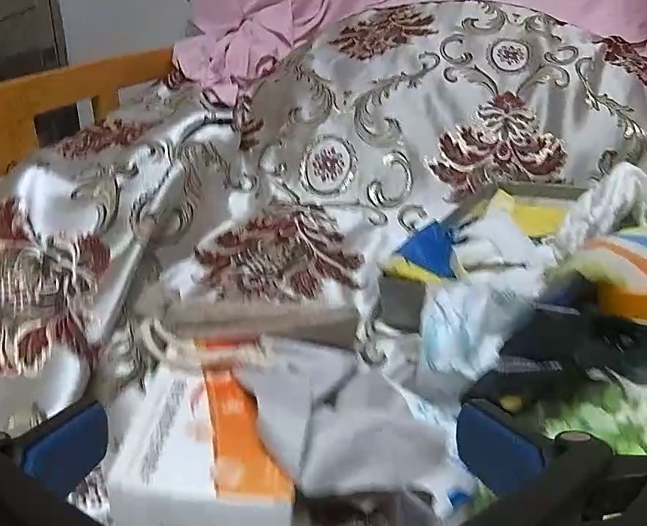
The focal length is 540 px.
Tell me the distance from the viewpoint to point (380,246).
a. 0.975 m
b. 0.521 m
b.
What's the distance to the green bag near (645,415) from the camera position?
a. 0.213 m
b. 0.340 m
a.
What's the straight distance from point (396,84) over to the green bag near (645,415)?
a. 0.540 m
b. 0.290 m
a.
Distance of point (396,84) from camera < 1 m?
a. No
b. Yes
b.
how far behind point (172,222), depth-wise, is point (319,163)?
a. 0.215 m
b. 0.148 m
b.
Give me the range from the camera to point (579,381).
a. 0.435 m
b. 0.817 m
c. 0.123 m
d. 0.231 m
d.
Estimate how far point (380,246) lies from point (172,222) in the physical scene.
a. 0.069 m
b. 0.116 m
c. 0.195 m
c.
